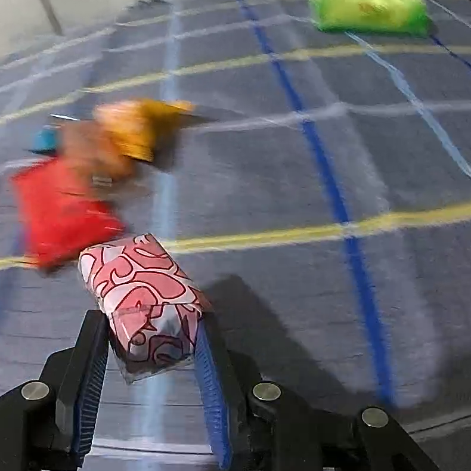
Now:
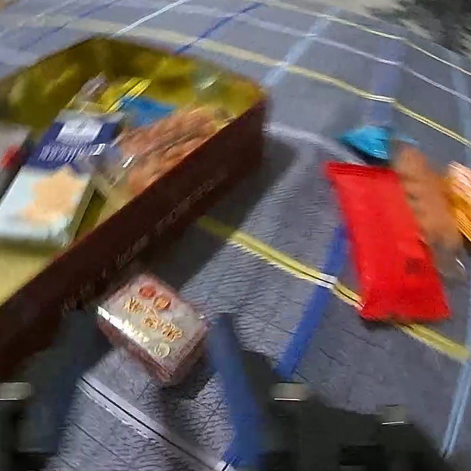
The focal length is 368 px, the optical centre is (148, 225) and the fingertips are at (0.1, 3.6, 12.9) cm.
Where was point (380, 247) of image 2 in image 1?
[42, 214]
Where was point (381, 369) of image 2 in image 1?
[59, 300]
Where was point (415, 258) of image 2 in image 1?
[72, 204]
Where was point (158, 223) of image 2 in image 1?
out of view
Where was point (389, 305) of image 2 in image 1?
[55, 251]
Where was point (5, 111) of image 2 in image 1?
out of view
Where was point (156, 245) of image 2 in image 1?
out of view
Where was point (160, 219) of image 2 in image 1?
out of view
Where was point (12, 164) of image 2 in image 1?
out of view
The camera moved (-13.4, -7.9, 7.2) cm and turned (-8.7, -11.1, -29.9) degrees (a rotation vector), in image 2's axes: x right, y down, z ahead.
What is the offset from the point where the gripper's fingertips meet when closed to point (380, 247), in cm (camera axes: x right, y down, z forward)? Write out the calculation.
In image 1: (42, 214)
Lens distortion: too large to triangulate
Estimated depth ≈ 17.6 cm
Right of the camera ≈ 13.0 cm
Down from the camera ≈ 1.2 cm
Offset = (right, down, depth) − fingertips = (13.0, 1.2, 17.6) − (0.1, 3.6, 12.9) = (12.9, -2.4, 4.7) cm
Would closing now pinch that exact spot? no
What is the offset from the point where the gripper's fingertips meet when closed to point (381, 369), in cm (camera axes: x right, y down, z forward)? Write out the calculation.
In image 1: (59, 300)
Lens distortion: too large to triangulate
Estimated depth ≈ 14.5 cm
Right of the camera ≈ 11.6 cm
Down from the camera ≈ 7.1 cm
Offset = (right, down, depth) − fingertips = (11.6, 7.1, 14.5) − (0.1, 3.6, 12.9) = (11.5, 3.5, 1.6) cm
Would closing now pinch that exact spot? no
